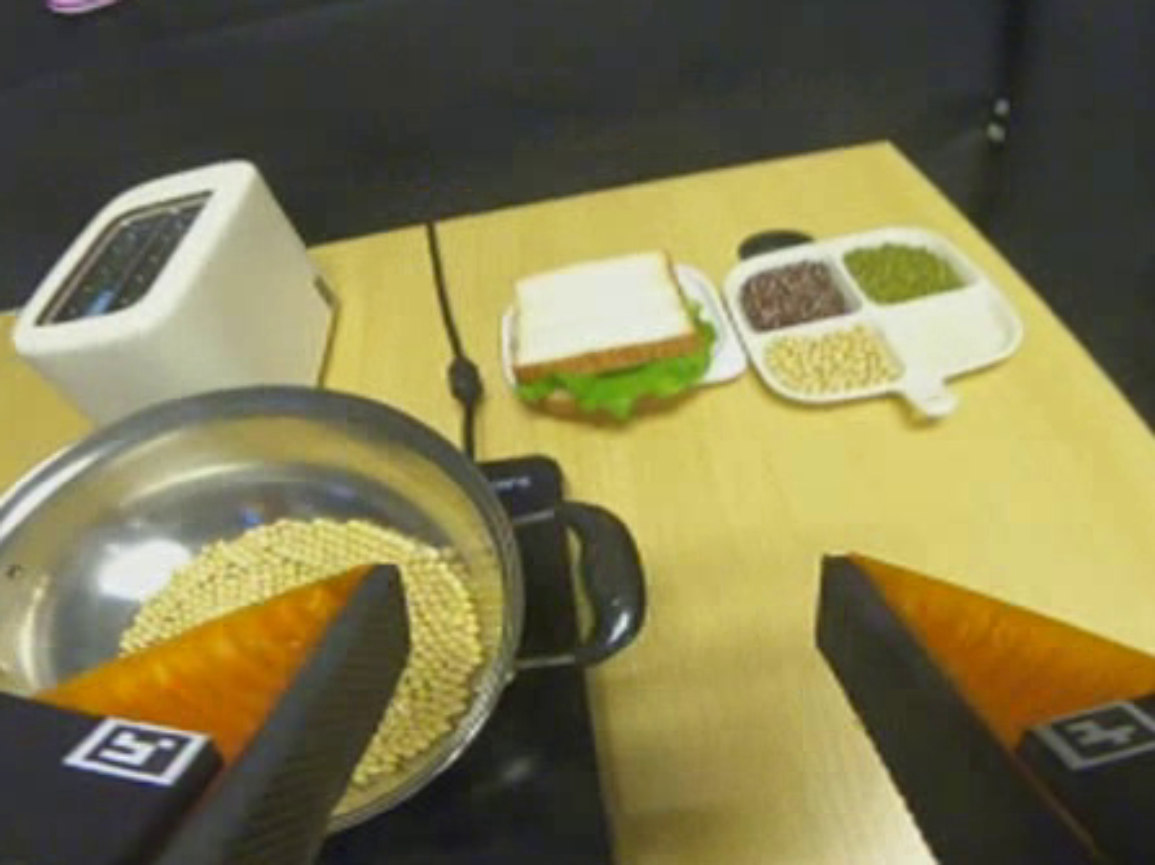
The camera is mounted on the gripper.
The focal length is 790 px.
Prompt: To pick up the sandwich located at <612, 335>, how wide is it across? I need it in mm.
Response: 101 millimetres

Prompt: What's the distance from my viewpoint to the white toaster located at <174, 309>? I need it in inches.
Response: 13.8 inches

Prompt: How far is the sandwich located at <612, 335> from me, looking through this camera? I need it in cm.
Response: 39.4 centimetres

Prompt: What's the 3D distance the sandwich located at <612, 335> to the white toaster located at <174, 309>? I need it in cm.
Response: 22.4 centimetres

